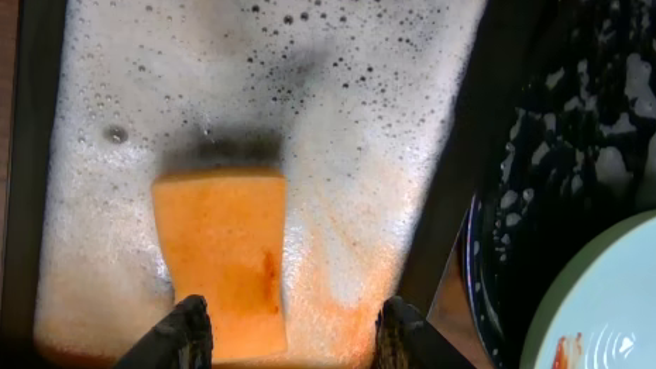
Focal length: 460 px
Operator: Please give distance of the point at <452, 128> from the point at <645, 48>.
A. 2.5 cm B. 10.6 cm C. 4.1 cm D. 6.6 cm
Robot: B. 10.6 cm
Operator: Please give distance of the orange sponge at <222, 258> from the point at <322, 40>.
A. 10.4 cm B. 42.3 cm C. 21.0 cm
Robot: A. 10.4 cm
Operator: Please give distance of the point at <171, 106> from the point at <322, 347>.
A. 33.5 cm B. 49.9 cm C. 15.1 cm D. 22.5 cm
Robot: C. 15.1 cm
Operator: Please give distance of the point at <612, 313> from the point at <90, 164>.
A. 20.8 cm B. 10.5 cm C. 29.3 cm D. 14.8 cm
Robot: C. 29.3 cm
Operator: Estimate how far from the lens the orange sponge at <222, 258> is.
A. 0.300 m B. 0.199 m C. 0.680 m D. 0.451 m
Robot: B. 0.199 m
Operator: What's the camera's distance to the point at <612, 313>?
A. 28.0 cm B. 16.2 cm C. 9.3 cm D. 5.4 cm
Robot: A. 28.0 cm
